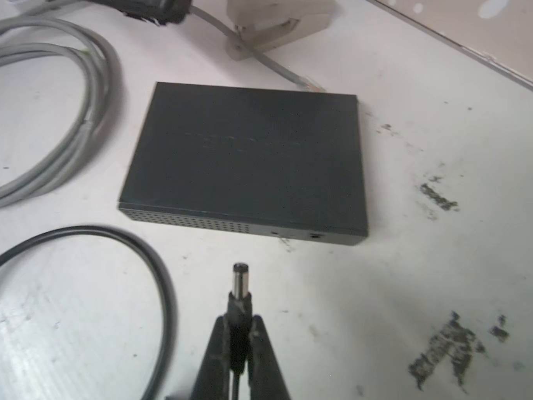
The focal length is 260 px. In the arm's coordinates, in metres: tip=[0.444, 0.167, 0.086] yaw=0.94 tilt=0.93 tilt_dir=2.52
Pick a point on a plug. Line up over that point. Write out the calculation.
Plug: pixel (241, 285)
Where the gripper would land: (237, 323)
Gap right in the picture ≈ 0.001 m
Gap up in the picture ≈ 0.012 m
Picture right, in the arm's axes = (cos(yaw), sin(yaw)) = (cos(0.94), sin(0.94)) = (0.590, 0.808)
Picture up, in the arm's axes = (-sin(yaw), cos(yaw)) = (-0.808, 0.590)
Move = gap right * picture right + gap up * picture up = 0.001 * (0.590, 0.808) + 0.012 * (-0.808, 0.590) = (-0.009, 0.008) m
New position = tip + move = (0.444, 0.167) + (-0.009, 0.008) = (0.435, 0.175) m
Distance to move = sqrt((-0.009)^2 + 0.008^2) = 0.012 m
Lined up to begin with (within 0.02 m)? 0.012 < 0.02, so yes
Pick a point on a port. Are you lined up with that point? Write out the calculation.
Port: pixel (314, 236)
Where the gripper would land: (237, 323)
Gap right in the picture ≈ 0.050 m
Gap up in the picture ≈ 0.047 m
Picture right, in the arm's axes = (cos(yaw), sin(yaw)) = (cos(0.94), sin(0.94)) = (0.590, 0.808)
Picture up, in the arm's axes = (-sin(yaw), cos(yaw)) = (-0.808, 0.590)
Move = gap right * picture right + gap up * picture up = 0.050 * (0.590, 0.808) + 0.047 * (-0.808, 0.590) = (-0.008, 0.068) m
New position = tip + move = (0.444, 0.167) + (-0.008, 0.068) = (0.436, 0.235) m
Distance to move = sqrt((-0.008)^2 + 0.068^2) = 0.068 m
Lined up (within 0.02 m)? 0.068 >= 0.02, so no
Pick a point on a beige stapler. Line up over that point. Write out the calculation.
Beige stapler: pixel (279, 10)
Where the gripper would land: (237, 323)
Gap right in the picture ≈ 0.036 m
Gap up in the picture ≈ 0.228 m
Picture right, in the arm's axes = (cos(yaw), sin(yaw)) = (cos(0.94), sin(0.94)) = (0.590, 0.808)
Picture up, in the arm's axes = (-sin(yaw), cos(yaw)) = (-0.808, 0.590)
Move = gap right * picture right + gap up * picture up = 0.036 * (0.590, 0.808) + 0.228 * (-0.808, 0.590) = (-0.163, 0.164) m
New position = tip + move = (0.444, 0.167) + (-0.163, 0.164) = (0.281, 0.331) m
Distance to move = sqrt((-0.163)^2 + 0.164^2) = 0.231 m
Lined up to begin with (within 0.02 m)? 0.231 >= 0.02, so no
